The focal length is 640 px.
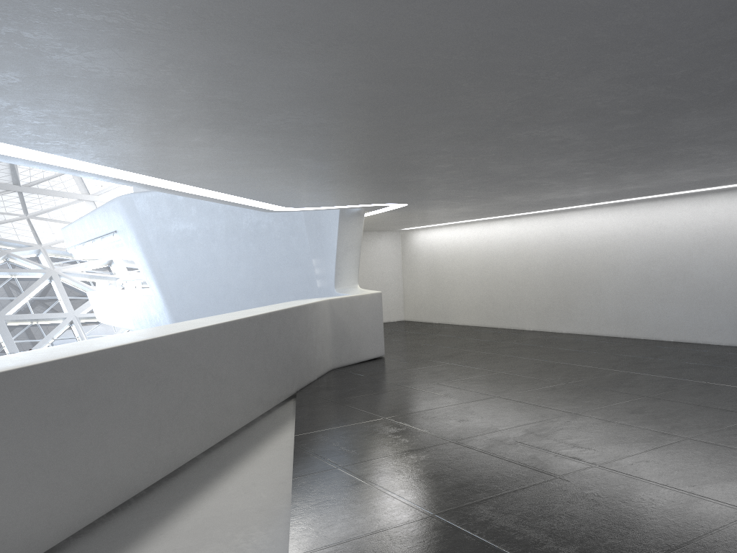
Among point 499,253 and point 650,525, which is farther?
point 499,253

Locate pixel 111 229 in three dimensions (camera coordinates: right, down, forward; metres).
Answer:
(-11.58, -2.13, 28.80)

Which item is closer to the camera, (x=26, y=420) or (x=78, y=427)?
(x=26, y=420)

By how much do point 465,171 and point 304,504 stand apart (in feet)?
20.7

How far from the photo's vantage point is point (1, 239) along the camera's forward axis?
4834 centimetres

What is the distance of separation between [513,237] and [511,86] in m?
16.6

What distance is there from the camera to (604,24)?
4.30 meters

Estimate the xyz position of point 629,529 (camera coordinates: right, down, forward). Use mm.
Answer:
(2266, 2197, 5543)

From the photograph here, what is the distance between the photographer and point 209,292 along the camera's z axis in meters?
23.4

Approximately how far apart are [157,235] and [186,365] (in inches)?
697

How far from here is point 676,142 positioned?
29.7 ft

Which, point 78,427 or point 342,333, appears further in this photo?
point 342,333

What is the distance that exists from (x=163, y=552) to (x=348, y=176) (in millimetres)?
6144

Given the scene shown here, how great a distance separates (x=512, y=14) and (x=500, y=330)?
60.9ft

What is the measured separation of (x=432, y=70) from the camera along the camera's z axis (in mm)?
5007

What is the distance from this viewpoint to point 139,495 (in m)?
7.30

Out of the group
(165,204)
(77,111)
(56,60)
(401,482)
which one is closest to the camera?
(56,60)

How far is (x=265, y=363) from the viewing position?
1102cm

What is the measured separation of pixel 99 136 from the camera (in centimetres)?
632

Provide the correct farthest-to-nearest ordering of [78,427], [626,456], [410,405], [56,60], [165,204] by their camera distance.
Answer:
[165,204] → [410,405] → [626,456] → [78,427] → [56,60]

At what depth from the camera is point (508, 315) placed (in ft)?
72.8

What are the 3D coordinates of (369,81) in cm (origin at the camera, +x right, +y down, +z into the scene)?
(1, -158, 518)

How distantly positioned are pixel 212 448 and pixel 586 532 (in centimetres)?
546
